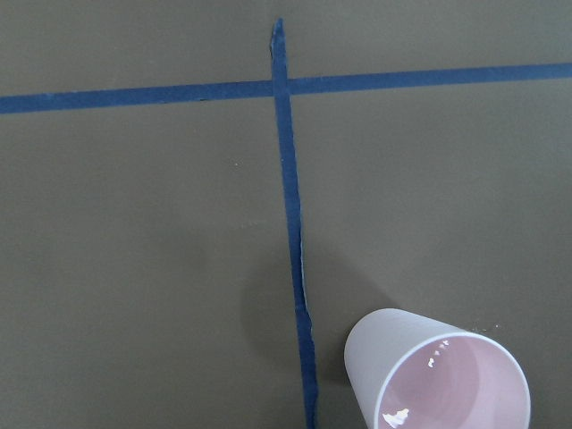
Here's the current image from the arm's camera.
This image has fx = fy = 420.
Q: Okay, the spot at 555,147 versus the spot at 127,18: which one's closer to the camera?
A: the spot at 127,18
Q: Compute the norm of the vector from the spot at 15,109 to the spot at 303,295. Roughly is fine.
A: 201 millimeters
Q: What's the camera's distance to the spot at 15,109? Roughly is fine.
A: 236 millimeters
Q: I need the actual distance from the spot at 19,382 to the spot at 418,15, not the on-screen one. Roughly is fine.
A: 332 millimeters
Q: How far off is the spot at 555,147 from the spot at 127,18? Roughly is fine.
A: 290 millimeters
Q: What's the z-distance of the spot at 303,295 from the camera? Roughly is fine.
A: 264 millimeters
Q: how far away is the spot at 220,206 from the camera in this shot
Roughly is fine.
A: 254 millimeters
